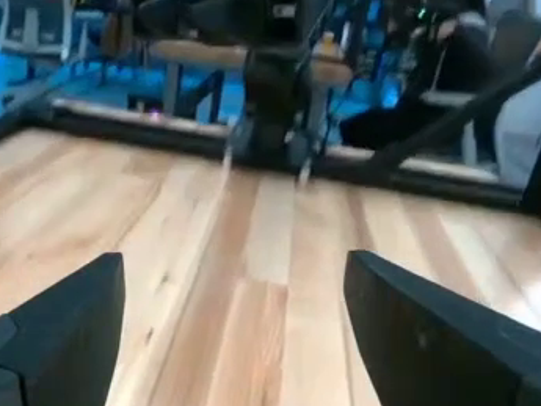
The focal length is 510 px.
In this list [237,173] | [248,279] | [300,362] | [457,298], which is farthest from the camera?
[237,173]

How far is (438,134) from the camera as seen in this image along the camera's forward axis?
0.685m

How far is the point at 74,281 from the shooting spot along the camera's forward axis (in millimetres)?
86

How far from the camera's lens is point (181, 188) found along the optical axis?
1.974ft

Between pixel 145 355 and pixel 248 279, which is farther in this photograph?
pixel 248 279

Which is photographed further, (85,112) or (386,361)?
(85,112)

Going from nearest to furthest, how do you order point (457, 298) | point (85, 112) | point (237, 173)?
point (457, 298) < point (237, 173) < point (85, 112)

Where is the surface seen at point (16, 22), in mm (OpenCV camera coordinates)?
(-1623, -1158, 3012)

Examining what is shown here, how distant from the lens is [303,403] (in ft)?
1.057

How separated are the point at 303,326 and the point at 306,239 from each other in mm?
152

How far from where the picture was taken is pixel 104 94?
3371 mm

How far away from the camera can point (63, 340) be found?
6.8 cm

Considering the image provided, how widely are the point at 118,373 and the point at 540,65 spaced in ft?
1.939

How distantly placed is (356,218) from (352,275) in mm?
511

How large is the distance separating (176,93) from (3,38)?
1914mm

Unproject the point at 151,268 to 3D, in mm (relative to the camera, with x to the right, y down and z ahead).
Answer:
(-103, 56, 428)

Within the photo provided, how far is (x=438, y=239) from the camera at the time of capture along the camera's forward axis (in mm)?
600

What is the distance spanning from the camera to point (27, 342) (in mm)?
63

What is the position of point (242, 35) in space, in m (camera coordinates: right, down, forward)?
(-0.026, -0.148, 0.445)

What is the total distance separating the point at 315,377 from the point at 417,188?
42.3 cm

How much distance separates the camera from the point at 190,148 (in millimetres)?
710

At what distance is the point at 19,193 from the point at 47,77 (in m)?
3.319
